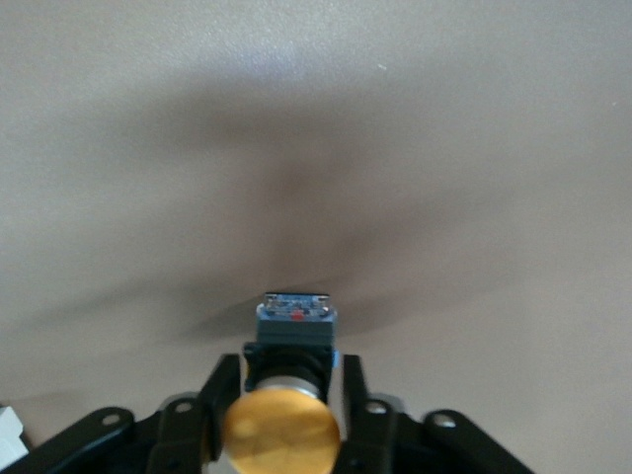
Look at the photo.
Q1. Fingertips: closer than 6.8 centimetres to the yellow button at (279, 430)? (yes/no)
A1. Yes.

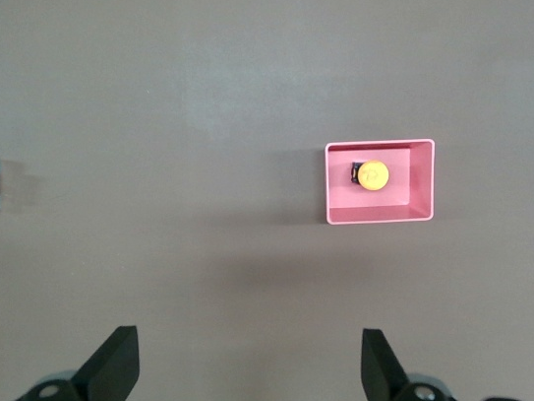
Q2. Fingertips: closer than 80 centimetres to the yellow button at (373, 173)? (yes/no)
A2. Yes.

